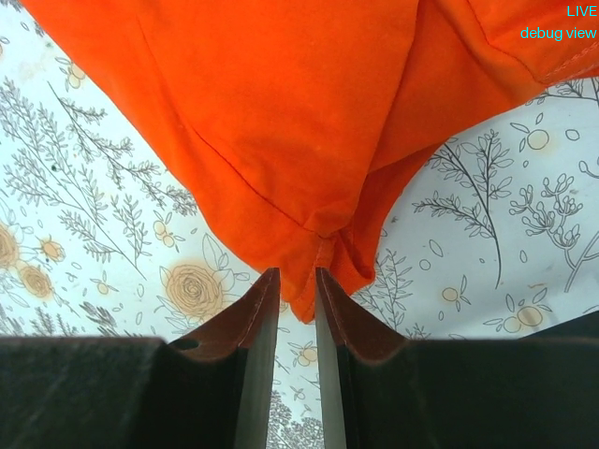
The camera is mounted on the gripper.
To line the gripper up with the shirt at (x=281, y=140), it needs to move 0.8 cm left.
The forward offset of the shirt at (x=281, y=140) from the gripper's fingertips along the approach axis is 6.5 cm.
